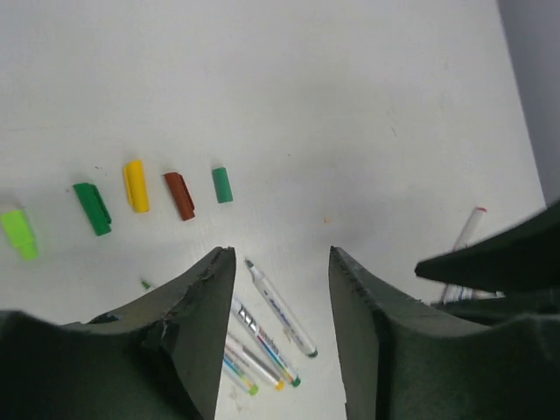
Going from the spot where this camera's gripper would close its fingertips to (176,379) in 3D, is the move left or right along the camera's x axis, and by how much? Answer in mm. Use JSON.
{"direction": "left", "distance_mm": 22}

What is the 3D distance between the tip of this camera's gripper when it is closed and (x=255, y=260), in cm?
17.0

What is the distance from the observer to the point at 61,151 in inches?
10.17

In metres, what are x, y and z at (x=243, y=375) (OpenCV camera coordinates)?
(-0.031, 0.139, 0.292)

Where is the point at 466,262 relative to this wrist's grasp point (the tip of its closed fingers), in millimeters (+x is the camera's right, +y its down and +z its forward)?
(127, 16, 83)

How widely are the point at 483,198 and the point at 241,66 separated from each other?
37.0cm

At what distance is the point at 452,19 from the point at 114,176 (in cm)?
51.1

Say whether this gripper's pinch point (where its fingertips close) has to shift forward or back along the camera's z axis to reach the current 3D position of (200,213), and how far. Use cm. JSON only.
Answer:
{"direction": "forward", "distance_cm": 15.0}

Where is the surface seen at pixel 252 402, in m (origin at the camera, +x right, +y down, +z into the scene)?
(-0.024, 0.166, 0.298)

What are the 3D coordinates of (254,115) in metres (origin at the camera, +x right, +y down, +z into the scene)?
(-0.025, -0.095, 0.334)

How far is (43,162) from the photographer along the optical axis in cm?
25.2

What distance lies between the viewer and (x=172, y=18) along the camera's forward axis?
1.017ft

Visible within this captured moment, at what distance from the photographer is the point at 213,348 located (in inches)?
4.32

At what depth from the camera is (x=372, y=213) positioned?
38.3cm

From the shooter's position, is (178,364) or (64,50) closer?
(178,364)

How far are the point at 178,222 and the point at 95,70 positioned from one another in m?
0.140

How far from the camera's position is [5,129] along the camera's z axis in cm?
24.5

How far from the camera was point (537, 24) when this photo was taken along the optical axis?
1.776 feet

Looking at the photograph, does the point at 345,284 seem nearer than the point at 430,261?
Yes

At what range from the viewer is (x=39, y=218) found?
24.7 cm

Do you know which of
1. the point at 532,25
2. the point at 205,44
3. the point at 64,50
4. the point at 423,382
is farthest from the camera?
the point at 532,25

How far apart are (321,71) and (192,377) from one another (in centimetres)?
35.9

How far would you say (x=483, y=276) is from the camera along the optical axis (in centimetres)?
23.5

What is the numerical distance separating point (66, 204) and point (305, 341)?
0.236 metres

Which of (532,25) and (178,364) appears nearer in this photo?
(178,364)

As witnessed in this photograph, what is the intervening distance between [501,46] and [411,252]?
39.6 centimetres

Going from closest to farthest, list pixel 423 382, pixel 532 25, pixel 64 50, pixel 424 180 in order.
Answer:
pixel 423 382 < pixel 64 50 < pixel 424 180 < pixel 532 25
